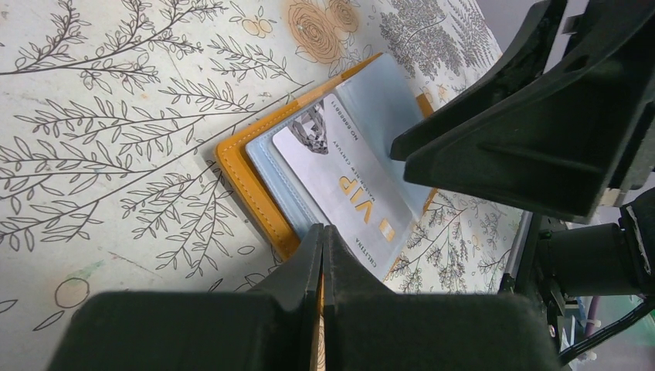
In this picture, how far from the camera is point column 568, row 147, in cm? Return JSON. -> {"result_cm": 14.6}
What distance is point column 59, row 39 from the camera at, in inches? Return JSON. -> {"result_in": 4.4}
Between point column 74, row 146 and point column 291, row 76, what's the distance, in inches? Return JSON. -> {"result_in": 4.2}
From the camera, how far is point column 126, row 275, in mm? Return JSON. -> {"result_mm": 106}
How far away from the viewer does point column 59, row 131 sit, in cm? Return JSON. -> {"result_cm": 10.5}
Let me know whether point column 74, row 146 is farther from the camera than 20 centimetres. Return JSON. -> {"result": false}
